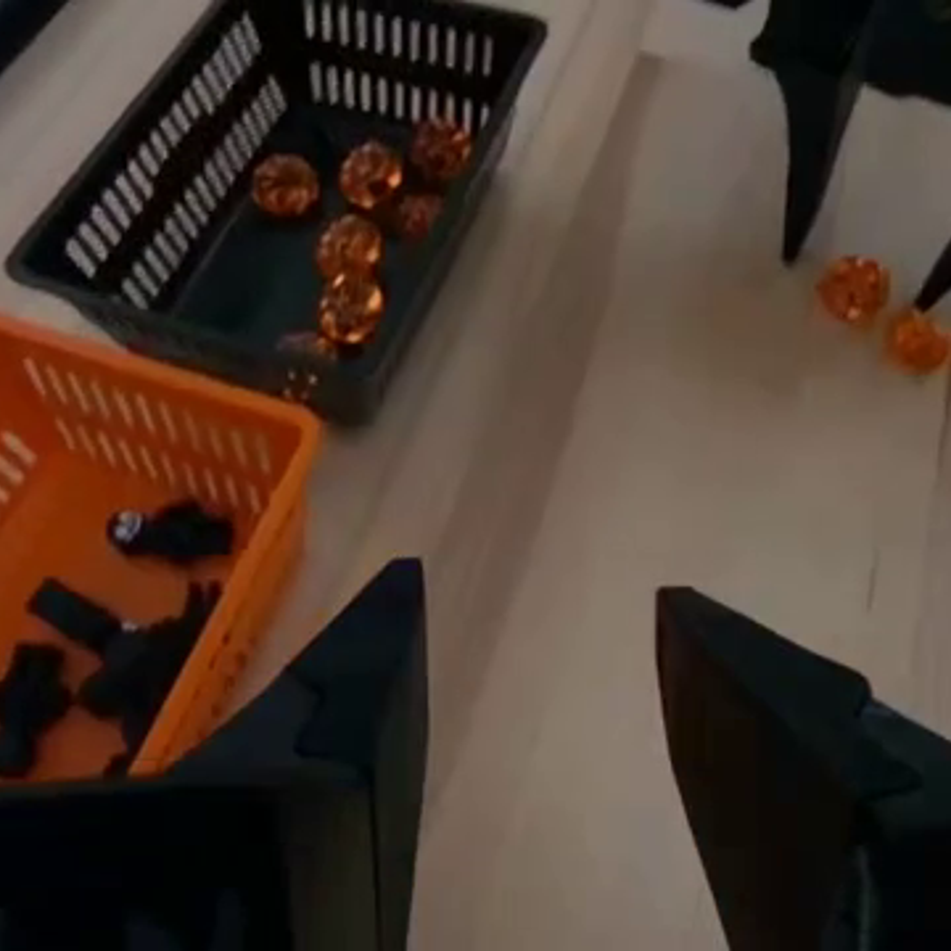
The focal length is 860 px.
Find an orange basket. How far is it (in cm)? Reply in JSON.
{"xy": [30, 431], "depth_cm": 25.6}
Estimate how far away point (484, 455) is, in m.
0.271
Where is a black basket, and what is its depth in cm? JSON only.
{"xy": [305, 77], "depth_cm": 32.8}
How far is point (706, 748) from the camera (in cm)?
8.9
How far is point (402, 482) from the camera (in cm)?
26.7
